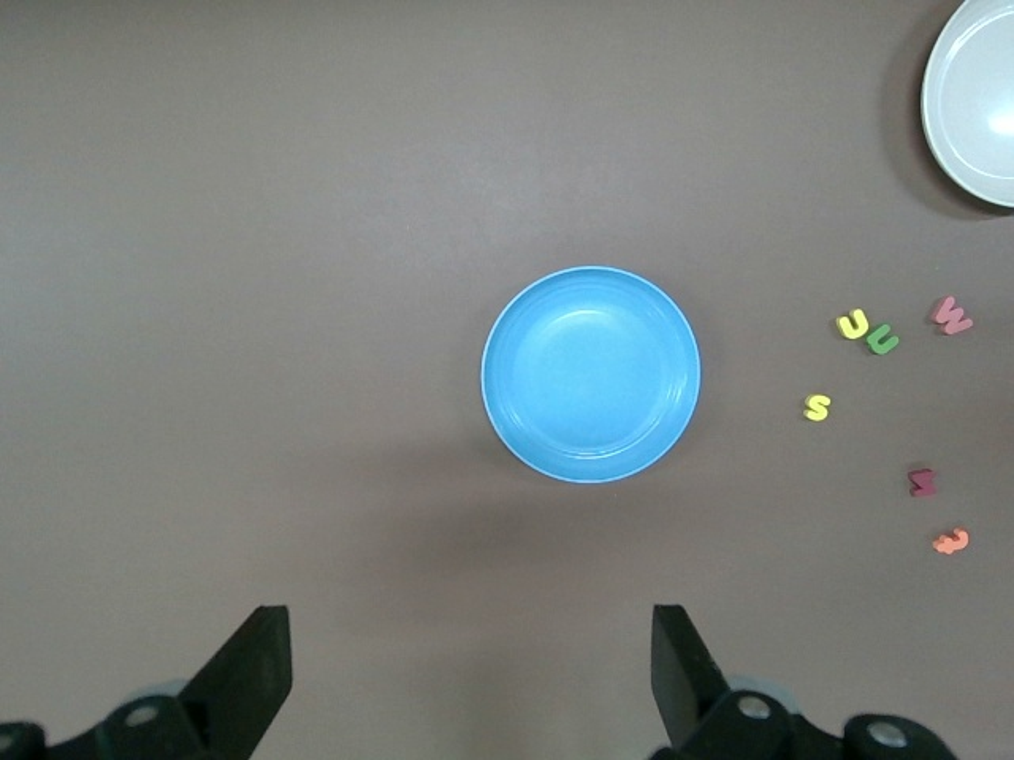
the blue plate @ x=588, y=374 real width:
19.8 centimeters.
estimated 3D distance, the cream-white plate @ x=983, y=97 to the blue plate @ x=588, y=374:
41.4 centimeters.
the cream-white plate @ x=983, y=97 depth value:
52.7 centimeters.
